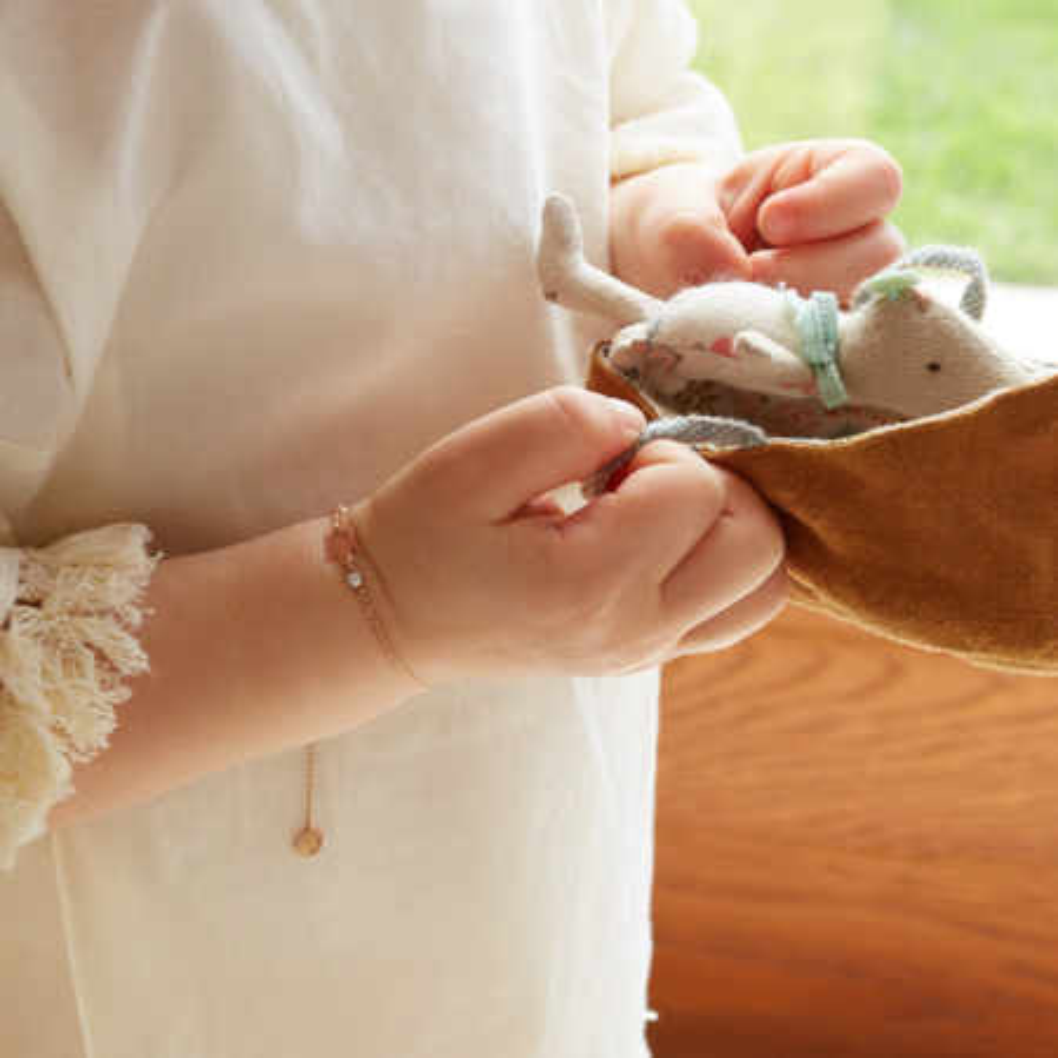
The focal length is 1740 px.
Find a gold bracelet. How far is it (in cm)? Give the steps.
Position in the image: (356, 579)
Endpoints: (313, 852), (346, 513)
Apparent span = sqrt((346 - 313)**2 + (852 - 513)**2) = 341 px
Physical span ~ 6.6 cm
Distance = focal length * physical span / apparent span = 1740 * 6.6 / 341 = 33.7 cm
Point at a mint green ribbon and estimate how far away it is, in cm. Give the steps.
Position in the image: (819, 342)
Endpoints: (812, 295), (835, 405)
Apparent span = sqrt((835 - 812)**2 + (405 - 295)**2) = 112 px
Physical span ~ 2.2 cm
Distance = focal length * physical span / apparent span = 1740 * 2.2 / 112 = 34.2 cm
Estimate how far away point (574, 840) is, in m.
0.418
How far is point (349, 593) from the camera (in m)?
0.340
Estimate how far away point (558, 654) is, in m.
0.336
